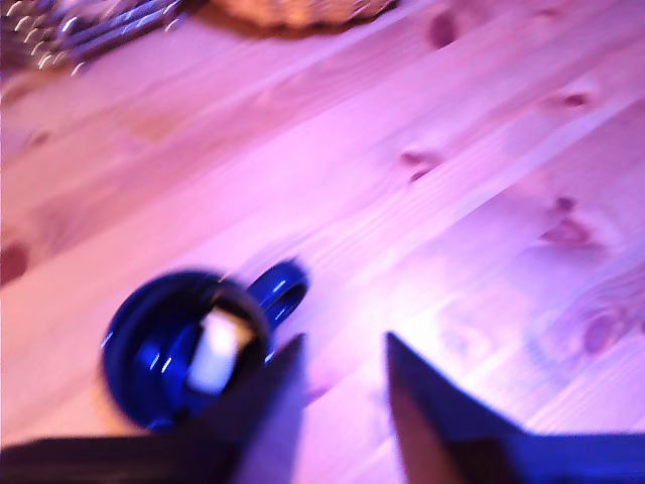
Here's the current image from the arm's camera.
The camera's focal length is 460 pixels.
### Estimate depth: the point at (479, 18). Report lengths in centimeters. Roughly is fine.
43 centimeters

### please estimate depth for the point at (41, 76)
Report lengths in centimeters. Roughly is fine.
38 centimeters

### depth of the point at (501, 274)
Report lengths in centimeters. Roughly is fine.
35 centimeters

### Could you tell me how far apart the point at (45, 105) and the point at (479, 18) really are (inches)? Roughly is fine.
15 inches

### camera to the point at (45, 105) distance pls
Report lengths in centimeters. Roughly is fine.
37 centimeters

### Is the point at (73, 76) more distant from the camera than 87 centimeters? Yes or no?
no

